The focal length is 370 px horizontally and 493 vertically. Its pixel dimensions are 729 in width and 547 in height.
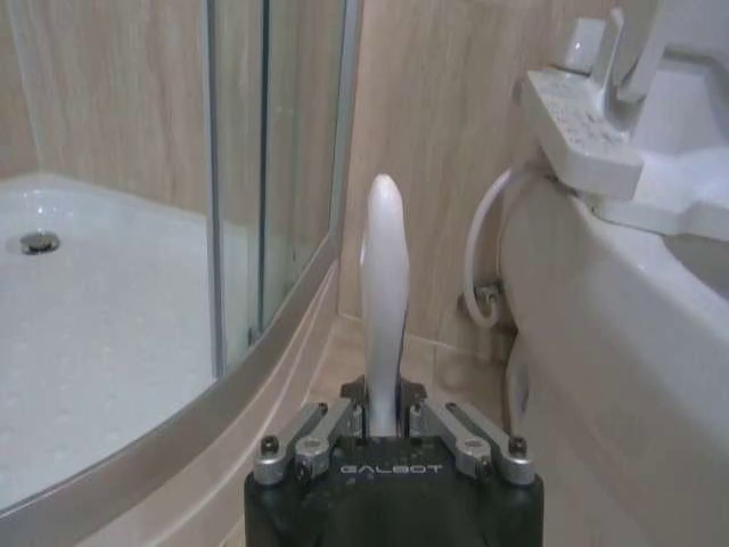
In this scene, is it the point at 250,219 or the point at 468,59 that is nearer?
the point at 250,219

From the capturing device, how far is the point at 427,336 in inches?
37.59

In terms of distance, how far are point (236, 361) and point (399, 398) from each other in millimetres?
390

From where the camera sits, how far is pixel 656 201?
43.1 centimetres

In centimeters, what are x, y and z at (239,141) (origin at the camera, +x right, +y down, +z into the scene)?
(-16.1, -12.6, 45.7)

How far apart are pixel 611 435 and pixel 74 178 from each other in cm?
125.0

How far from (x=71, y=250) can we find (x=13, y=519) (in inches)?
26.23

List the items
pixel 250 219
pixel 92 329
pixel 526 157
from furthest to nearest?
pixel 92 329 → pixel 526 157 → pixel 250 219

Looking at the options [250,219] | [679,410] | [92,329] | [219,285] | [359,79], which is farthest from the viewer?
[359,79]

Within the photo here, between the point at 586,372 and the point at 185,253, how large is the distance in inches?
33.36

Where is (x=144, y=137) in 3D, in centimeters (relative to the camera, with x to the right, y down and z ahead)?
(-56.4, -26.3, 91.7)

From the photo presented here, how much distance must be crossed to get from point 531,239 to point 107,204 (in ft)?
3.343

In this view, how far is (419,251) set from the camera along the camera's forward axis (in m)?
0.882

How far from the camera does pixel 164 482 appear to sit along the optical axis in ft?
1.462

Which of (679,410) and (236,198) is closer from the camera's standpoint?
(679,410)

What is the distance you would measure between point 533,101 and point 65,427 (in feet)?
2.357

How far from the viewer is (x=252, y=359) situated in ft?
1.769

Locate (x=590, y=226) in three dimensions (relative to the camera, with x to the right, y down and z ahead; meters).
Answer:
(0.260, -0.045, 0.433)

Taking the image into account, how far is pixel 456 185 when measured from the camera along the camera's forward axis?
81.4 cm

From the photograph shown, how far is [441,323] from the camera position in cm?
93.6

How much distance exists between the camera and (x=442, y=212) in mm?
838

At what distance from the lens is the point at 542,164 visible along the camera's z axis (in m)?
0.548

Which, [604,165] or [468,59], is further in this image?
[468,59]
